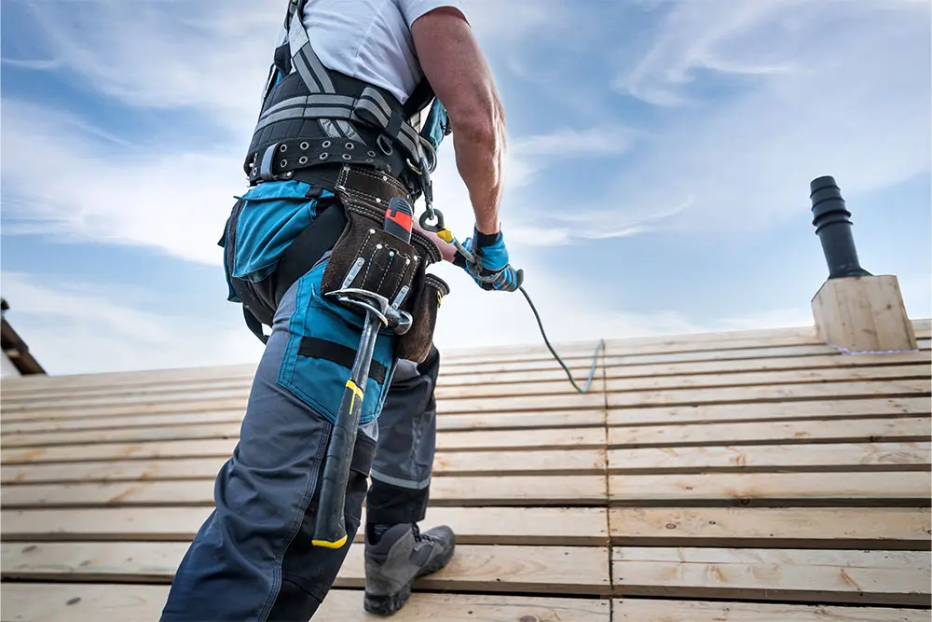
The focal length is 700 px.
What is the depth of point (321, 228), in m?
0.97
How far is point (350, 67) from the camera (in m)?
0.99
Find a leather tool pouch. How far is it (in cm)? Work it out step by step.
Pixel: (384, 257)
Opposite edges: (343, 168), (427, 354)
Apparent size = √((427 - 343)² + (354 - 168)²) = 204 px
Physical size ≈ 28.2 cm
Depth = focal length × physical size / apparent size = 700 × 28.2 / 204 = 96.8 cm
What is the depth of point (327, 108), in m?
0.99
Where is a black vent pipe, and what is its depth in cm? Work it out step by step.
Pixel: (834, 228)
Opposite edges: (819, 177), (847, 276)
Apparent size = √((847 - 819)² + (276 - 177)²) = 103 px
Physical size ≈ 36.5 cm
Depth = focal length × physical size / apparent size = 700 × 36.5 / 103 = 248.1 cm
